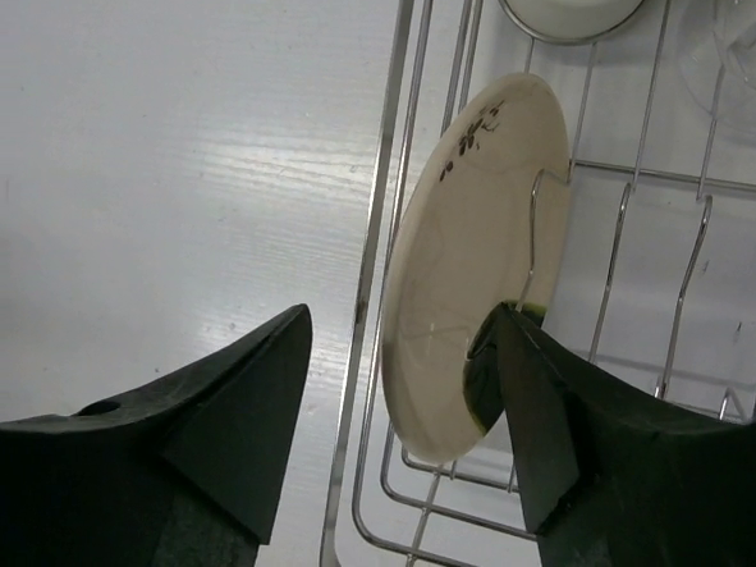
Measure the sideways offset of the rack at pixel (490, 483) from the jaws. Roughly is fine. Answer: 5 cm to the right
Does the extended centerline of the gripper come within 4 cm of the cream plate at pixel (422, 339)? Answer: Yep
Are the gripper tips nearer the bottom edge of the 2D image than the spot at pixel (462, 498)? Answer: Nope
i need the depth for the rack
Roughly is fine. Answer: About 29 cm
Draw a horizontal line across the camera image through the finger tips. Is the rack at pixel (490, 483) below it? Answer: Yep
